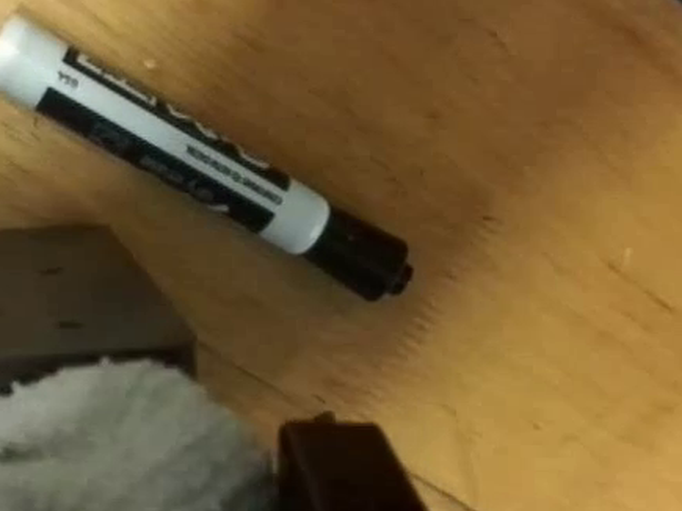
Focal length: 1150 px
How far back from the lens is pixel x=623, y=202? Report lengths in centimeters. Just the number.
33.3

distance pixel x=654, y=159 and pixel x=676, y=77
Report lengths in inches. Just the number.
0.9

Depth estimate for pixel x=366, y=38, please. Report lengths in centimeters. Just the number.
30.5

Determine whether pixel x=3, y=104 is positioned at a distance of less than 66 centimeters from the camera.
yes

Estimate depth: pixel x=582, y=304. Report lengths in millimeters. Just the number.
335

